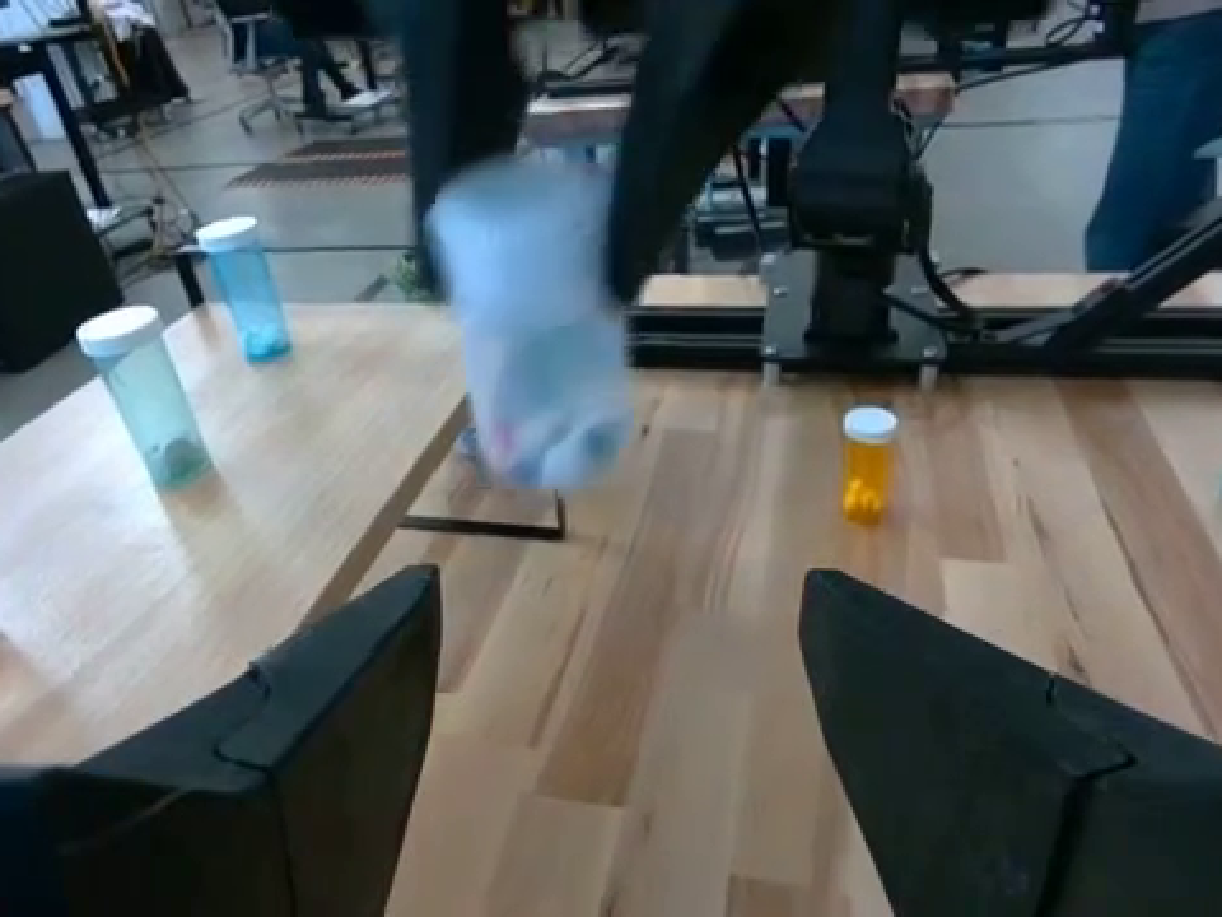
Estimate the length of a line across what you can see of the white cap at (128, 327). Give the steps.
True size ~ 2.6 cm
Endpoints: (83, 346), (158, 316)
Apparent size = sqrt((158 - 83)**2 + (346 - 316)**2) = 81 px
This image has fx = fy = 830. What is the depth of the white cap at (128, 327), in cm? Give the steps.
Depth = focal length * true size / apparent size = 830 * 2.6 / 81 = 26.6 cm
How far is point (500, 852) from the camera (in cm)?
32.4
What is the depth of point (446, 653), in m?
0.418
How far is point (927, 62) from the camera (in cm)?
142.4
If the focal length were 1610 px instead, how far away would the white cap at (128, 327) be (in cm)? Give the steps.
Depth = focal length * true size / apparent size = 1610 * 2.6 / 81 = 51.7 cm
